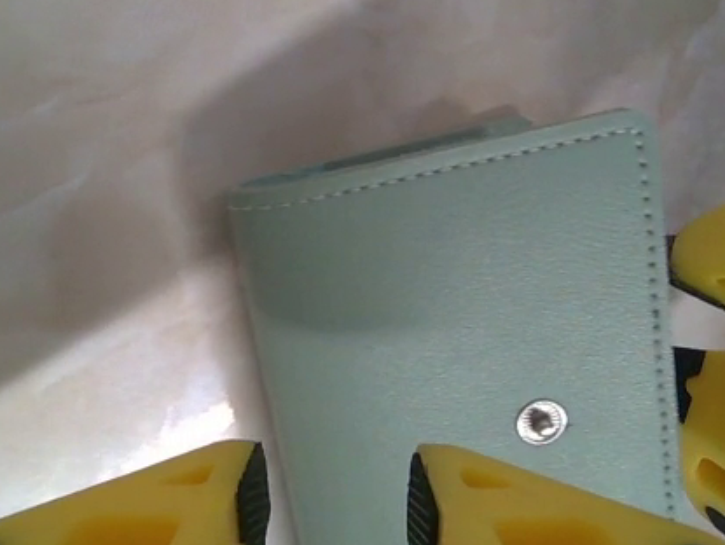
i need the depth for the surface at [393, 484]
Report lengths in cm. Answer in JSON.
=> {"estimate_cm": 11.4}
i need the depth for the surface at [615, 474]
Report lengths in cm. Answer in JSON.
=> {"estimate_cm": 12.7}
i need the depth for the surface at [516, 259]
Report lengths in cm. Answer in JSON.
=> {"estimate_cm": 10.6}
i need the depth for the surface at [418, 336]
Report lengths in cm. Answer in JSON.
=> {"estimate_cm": 10.7}
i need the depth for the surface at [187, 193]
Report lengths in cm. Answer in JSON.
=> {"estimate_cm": 12.0}
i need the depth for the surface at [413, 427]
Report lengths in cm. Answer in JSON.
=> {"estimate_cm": 11.1}
